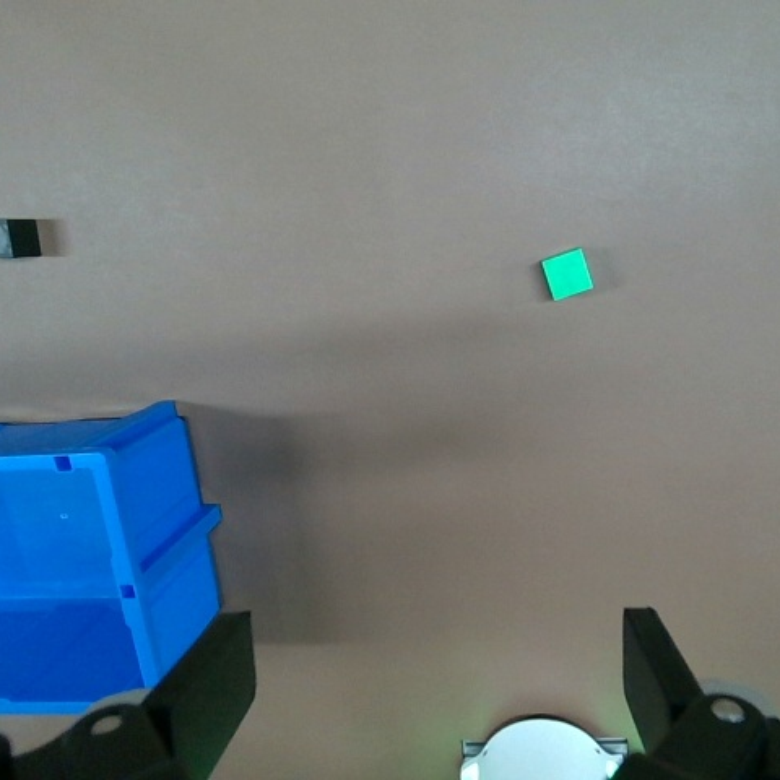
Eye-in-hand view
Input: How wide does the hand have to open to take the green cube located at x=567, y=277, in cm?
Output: 3.7 cm
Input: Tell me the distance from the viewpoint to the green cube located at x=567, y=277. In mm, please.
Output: 538 mm
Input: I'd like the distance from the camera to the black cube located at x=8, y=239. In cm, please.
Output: 56.8 cm
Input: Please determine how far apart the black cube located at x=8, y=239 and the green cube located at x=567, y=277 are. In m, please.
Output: 0.508 m
